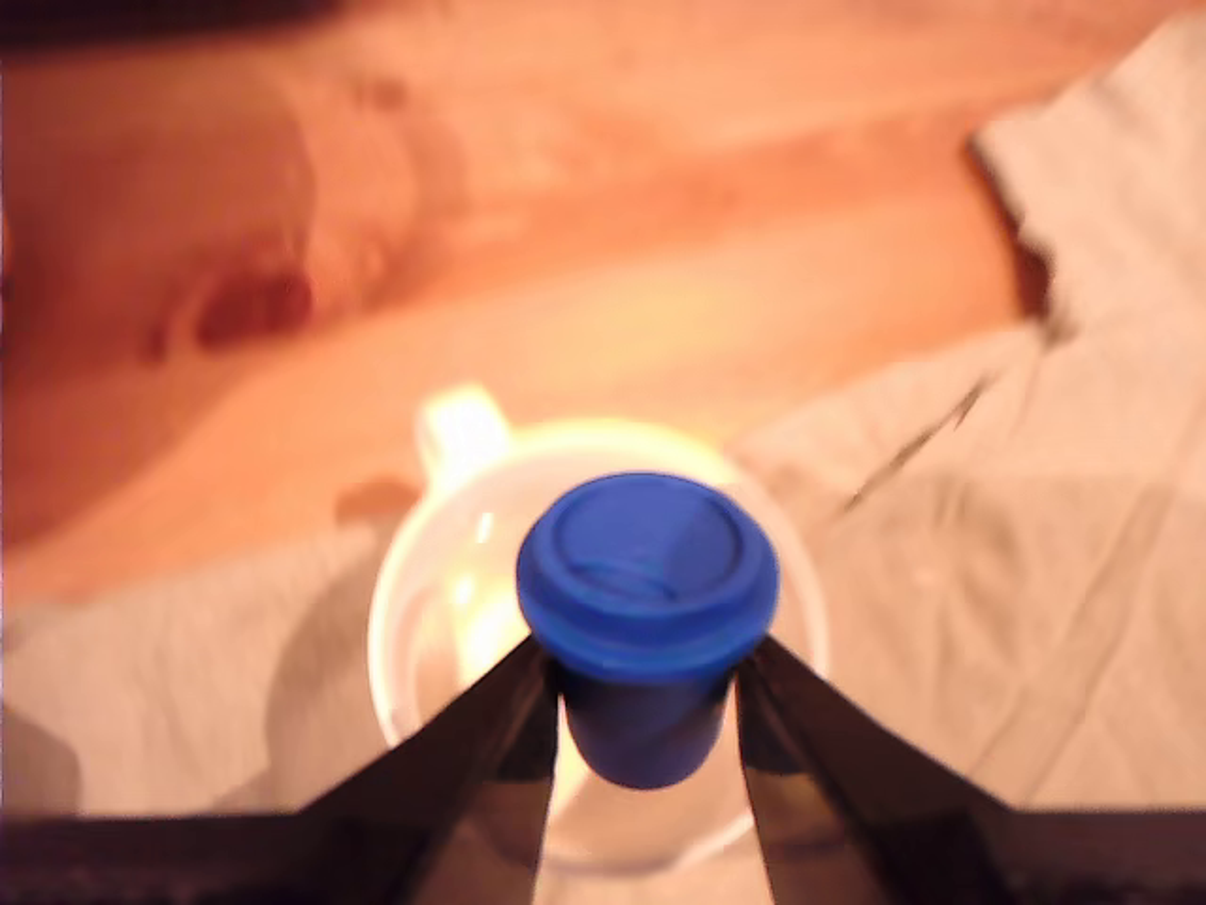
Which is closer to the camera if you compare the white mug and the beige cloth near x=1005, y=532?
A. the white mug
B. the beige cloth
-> A. the white mug
